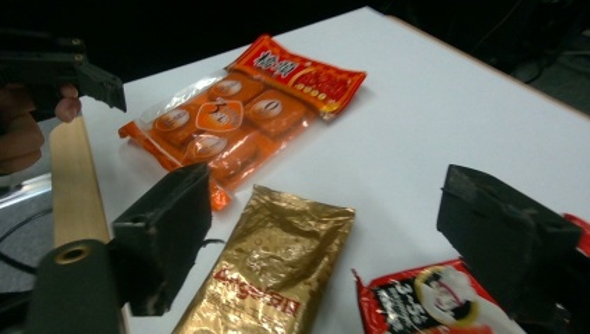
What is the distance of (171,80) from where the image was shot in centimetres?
42.9

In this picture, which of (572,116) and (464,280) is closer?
(464,280)

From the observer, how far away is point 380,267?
0.24 metres

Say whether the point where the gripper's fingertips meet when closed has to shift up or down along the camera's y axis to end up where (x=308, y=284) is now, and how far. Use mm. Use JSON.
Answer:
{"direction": "down", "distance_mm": 75}

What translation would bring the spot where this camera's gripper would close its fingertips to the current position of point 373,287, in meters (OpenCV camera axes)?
(0.043, 0.073, 0.087)

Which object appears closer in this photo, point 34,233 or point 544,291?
point 544,291

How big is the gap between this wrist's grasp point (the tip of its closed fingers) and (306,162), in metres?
0.21

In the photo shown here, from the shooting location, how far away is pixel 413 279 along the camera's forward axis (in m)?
0.20

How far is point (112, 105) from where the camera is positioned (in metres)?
0.22

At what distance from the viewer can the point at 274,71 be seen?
16.44 inches

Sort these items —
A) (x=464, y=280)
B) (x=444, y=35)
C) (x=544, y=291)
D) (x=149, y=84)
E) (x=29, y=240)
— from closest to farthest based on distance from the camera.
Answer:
(x=544, y=291), (x=464, y=280), (x=149, y=84), (x=29, y=240), (x=444, y=35)

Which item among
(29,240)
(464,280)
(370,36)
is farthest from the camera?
(29,240)

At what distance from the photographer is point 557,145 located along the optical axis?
320 millimetres

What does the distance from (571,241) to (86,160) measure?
411mm

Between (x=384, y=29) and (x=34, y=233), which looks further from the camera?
(x=34, y=233)

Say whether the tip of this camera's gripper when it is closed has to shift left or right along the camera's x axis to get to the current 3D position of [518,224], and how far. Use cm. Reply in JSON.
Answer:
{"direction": "right", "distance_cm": 4.0}

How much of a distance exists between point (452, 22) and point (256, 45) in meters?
1.24

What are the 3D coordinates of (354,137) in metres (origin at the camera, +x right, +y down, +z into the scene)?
(0.067, -0.033, 0.340)

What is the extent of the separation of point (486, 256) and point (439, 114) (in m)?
0.32

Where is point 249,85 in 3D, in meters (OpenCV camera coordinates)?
(-0.056, -0.102, 0.380)

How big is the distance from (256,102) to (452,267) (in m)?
0.26

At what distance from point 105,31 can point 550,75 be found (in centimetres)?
183.6

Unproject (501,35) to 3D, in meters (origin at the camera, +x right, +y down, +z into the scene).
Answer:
(0.899, -0.569, 1.301)

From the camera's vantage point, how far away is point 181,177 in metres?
0.08

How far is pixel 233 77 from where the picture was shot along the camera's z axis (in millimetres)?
395

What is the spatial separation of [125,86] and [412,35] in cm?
44.3

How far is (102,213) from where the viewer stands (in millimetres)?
294
